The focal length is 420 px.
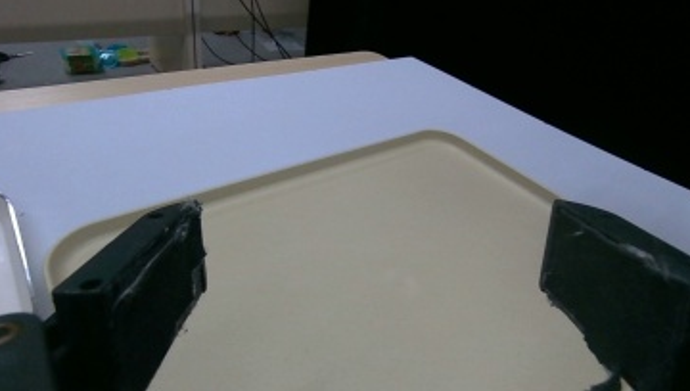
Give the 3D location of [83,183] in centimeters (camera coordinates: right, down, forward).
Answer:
(-21.3, -1.0, 33.4)

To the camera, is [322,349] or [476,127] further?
[476,127]

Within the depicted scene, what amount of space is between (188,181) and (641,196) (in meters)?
0.430

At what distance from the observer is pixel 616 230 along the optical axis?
0.081 m

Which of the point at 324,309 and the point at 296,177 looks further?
the point at 296,177

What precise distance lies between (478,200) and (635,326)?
0.328 metres

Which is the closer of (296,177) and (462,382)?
(462,382)

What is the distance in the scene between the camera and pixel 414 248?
0.334 meters

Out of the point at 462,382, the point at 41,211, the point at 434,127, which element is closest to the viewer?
the point at 462,382

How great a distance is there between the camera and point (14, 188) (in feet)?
1.036

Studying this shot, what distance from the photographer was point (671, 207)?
1.308 feet

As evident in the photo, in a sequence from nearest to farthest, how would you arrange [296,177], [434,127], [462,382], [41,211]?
1. [462,382]
2. [41,211]
3. [296,177]
4. [434,127]

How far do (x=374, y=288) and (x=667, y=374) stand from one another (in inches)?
9.13

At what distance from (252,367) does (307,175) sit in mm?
190

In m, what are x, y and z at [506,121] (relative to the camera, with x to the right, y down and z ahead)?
(0.200, -0.091, 0.515)

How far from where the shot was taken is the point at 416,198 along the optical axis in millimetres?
386

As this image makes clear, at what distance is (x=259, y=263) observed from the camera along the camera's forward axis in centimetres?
29.3

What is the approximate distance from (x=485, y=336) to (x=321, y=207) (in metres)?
0.161

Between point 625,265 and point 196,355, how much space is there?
0.223m

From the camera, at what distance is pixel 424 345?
262 mm

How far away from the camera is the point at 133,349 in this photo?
0.068m

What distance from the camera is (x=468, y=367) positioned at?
0.254 m

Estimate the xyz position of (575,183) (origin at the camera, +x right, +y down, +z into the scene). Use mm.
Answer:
(232, -13, 418)
